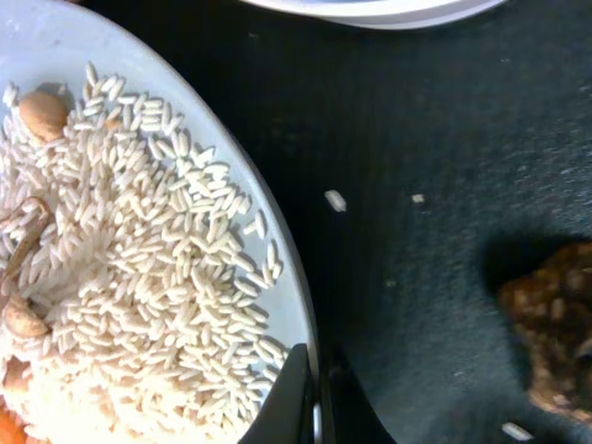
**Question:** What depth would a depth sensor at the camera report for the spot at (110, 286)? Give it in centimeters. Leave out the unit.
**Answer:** 12.4

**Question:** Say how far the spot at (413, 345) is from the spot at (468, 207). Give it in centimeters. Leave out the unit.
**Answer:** 4.1

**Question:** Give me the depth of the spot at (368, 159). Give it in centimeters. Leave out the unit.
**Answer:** 10.8

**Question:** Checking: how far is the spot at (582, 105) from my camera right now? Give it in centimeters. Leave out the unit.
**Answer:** 8.8

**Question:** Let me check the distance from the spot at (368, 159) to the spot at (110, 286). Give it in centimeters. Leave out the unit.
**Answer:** 8.5

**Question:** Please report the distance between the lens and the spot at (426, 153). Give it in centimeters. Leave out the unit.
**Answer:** 10.2

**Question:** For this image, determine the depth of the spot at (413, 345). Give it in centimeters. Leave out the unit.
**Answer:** 11.0

